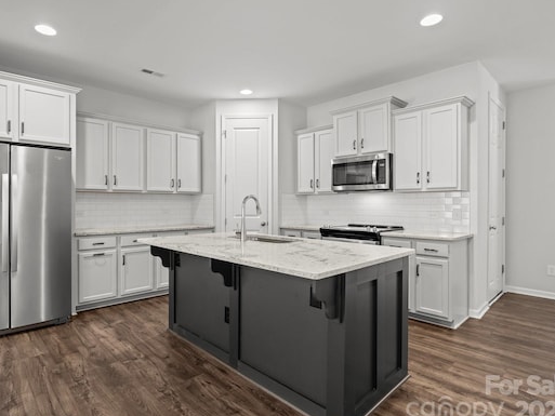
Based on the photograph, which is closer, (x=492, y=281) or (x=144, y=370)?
(x=144, y=370)

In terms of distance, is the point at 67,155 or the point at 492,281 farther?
the point at 492,281

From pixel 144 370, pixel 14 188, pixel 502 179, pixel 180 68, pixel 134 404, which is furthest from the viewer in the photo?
pixel 502 179

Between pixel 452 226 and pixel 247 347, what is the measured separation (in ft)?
9.17

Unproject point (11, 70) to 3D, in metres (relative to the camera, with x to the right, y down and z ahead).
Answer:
(-3.00, -1.55, 3.78)

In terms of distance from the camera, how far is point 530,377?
2.61 m

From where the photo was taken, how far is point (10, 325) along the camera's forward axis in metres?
3.07

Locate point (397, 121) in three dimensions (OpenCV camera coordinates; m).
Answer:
(1.37, -1.00, 4.20)

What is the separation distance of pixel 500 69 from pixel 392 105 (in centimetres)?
120

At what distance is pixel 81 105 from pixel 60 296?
8.01 ft

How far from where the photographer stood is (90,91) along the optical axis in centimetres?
447

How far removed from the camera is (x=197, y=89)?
462 cm

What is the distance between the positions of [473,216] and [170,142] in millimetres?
3865

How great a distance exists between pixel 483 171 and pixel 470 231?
71 cm

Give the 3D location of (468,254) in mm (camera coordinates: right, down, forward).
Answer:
(2012, 492, 3926)

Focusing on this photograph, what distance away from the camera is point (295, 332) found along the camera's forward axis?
217 centimetres

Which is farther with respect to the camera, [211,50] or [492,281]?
[492,281]

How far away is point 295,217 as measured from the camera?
540 cm

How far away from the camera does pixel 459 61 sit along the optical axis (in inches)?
154

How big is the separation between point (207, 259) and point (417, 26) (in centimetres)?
264

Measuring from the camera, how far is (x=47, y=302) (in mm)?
3313

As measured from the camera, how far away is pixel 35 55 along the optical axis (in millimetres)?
3452

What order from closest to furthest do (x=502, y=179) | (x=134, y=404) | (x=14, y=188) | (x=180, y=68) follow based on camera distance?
(x=134, y=404) < (x=14, y=188) < (x=180, y=68) < (x=502, y=179)
